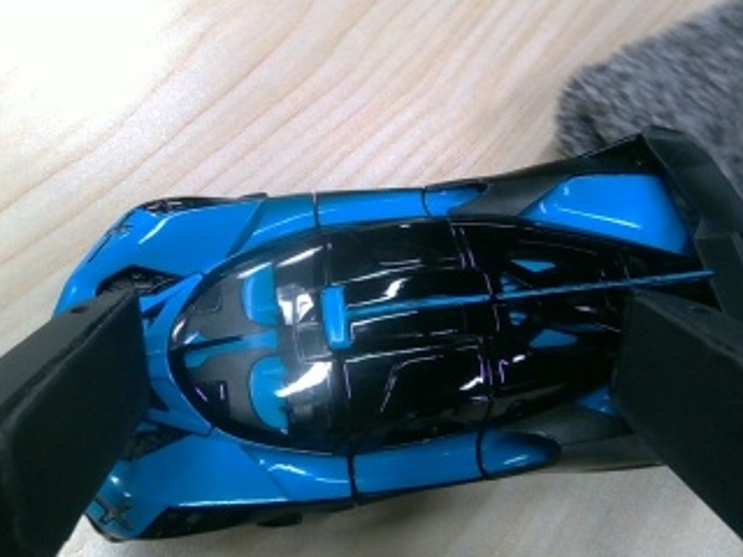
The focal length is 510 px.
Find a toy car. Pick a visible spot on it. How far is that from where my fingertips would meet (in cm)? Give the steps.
Where the fingertips would meet: pixel (370, 312), depth: about 11.4 cm
Toy car: pixel (384, 323), depth: about 8.6 cm
Forward = object depth - fingertip depth = 8.6 - 11.4 = -2.8 cm
Right of the fingertips: about 0.0 cm
Down from the fingertips: about 0.0 cm
Straight-line distance = sqrt(forward^2 + right^2 + down^2) = sqrt((-2.8)^2 + 0.0^2 + 0.0^2) = 2.8 cm
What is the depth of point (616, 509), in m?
0.113
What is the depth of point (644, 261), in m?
0.101
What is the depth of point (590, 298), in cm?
9.7
